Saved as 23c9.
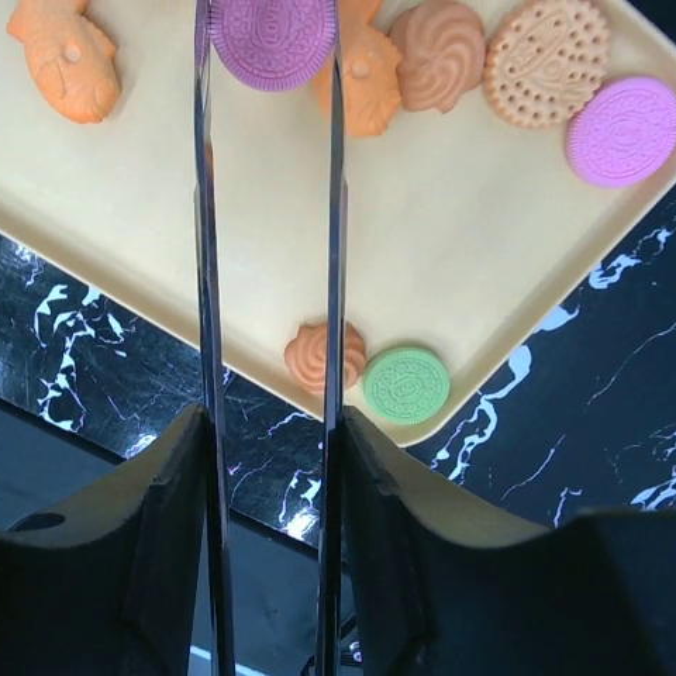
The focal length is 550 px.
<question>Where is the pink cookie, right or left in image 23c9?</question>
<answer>Right</answer>
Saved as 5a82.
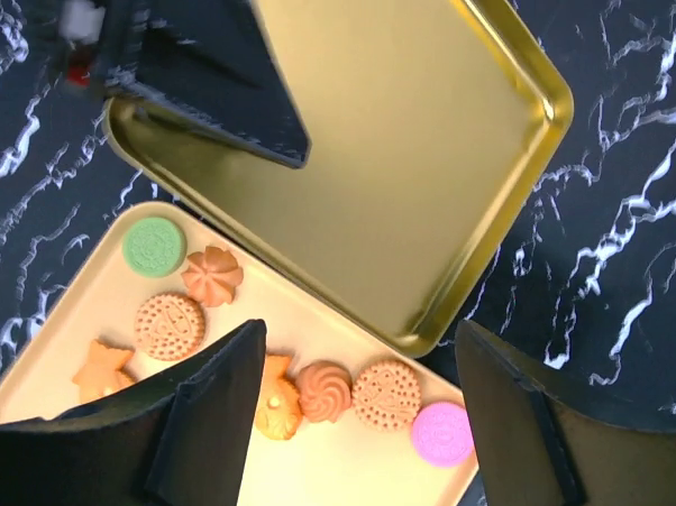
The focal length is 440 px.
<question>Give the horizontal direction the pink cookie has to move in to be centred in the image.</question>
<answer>Left</answer>
